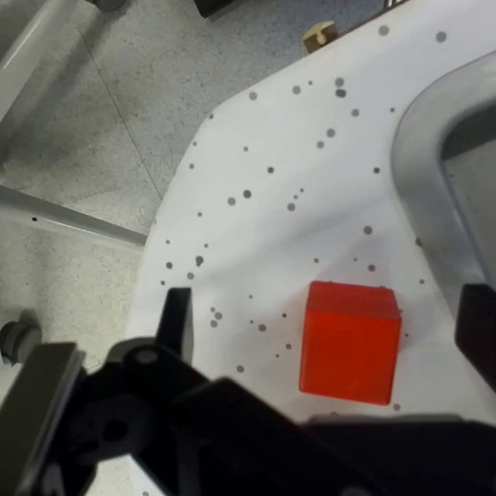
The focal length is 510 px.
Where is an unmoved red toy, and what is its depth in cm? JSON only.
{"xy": [349, 355], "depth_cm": 15.1}
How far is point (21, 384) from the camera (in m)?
0.104
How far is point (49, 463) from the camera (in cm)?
8.4
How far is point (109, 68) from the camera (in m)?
0.735
